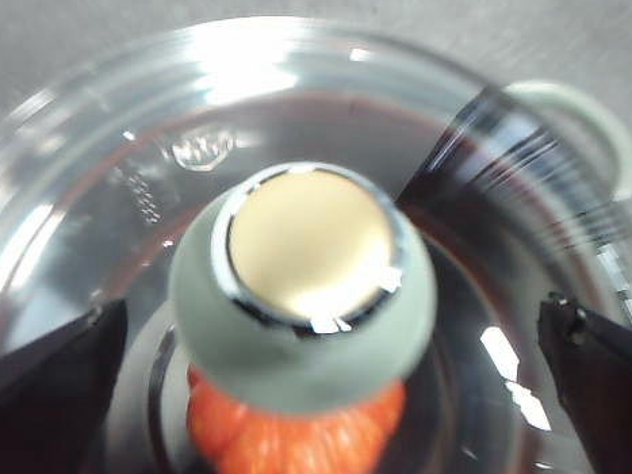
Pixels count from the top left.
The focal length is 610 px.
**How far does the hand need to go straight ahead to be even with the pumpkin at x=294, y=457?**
Around 47 millimeters to go.

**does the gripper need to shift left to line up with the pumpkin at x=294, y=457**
Yes

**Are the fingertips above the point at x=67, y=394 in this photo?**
Yes.

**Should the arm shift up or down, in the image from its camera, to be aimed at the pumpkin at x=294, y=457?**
Looks like down.

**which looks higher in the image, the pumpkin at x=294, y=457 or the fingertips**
In the image, the fingertips appear higher than the pumpkin at x=294, y=457.

